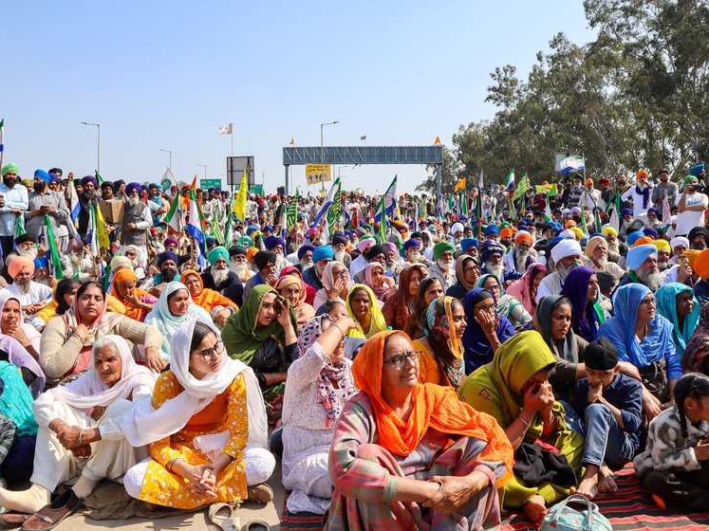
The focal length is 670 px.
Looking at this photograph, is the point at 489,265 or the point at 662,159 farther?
the point at 662,159

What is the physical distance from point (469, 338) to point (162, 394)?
203 centimetres

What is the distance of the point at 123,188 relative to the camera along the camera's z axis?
10198 millimetres

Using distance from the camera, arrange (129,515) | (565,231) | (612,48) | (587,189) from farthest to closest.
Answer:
1. (612,48)
2. (587,189)
3. (565,231)
4. (129,515)

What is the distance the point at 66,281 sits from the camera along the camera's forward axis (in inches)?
203

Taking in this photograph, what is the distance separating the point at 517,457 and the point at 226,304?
139 inches

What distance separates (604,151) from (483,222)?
16310mm

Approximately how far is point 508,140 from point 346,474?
4024cm

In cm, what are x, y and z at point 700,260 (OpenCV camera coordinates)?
(296, -4, 573)

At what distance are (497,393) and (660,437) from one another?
2.97 feet

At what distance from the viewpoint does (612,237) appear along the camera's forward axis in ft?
30.1

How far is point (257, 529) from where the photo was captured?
326 cm

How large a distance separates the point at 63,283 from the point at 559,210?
526 inches

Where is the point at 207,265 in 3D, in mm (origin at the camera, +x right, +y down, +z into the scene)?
(-2106, -7, 9603)

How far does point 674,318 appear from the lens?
16.3 feet

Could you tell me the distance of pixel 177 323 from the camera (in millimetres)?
5177

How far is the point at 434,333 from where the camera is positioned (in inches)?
156

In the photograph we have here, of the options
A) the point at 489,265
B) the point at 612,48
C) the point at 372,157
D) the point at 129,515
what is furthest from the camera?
the point at 372,157

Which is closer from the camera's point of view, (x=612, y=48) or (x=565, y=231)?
(x=565, y=231)

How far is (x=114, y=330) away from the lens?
4.78 m

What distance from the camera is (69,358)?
4419 millimetres

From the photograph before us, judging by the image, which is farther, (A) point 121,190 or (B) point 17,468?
(A) point 121,190

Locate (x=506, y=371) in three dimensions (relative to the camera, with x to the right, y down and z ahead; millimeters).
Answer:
(744, 519, 3287)
